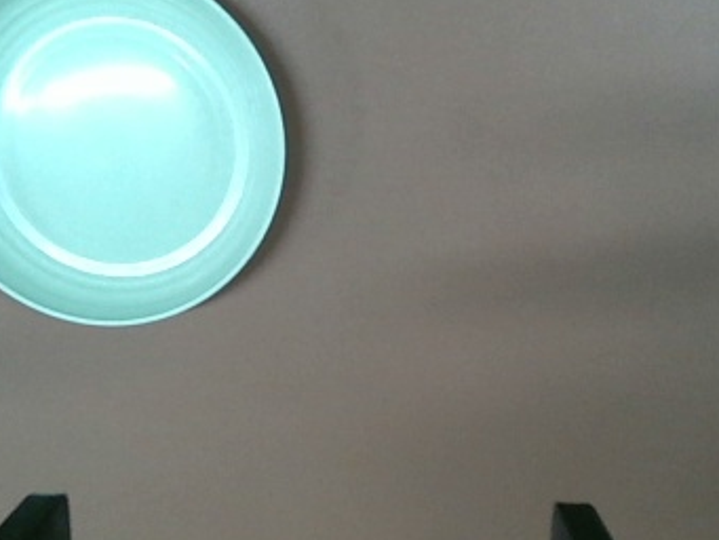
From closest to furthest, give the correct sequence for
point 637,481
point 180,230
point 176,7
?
point 176,7
point 180,230
point 637,481

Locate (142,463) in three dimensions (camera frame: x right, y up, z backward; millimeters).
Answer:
(-134, -119, -511)

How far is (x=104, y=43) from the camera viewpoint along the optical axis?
1.457 ft

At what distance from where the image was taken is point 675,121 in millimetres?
453

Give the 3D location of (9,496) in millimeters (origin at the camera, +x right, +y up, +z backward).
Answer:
(-220, -142, -519)

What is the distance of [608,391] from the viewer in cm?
49.3

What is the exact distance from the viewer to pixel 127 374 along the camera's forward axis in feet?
1.629

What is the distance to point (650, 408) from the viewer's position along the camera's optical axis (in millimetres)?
495

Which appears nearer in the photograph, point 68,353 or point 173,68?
point 173,68

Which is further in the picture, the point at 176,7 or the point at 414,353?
the point at 414,353

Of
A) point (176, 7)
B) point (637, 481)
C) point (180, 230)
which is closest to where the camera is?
point (176, 7)

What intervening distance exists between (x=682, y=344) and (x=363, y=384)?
0.625 feet

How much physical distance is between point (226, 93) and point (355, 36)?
78mm

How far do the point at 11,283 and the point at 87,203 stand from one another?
62 mm

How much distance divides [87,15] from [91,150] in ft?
0.243

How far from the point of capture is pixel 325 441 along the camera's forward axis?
50.5 cm

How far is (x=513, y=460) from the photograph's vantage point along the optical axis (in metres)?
0.505

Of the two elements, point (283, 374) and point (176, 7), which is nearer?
point (176, 7)

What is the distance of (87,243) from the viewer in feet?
1.550

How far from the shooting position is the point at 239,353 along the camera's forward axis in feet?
1.614

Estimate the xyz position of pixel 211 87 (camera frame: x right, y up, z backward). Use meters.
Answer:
(-0.082, 0.101, -0.448)

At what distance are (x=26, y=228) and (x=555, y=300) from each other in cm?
31.0

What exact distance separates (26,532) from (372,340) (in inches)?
14.14
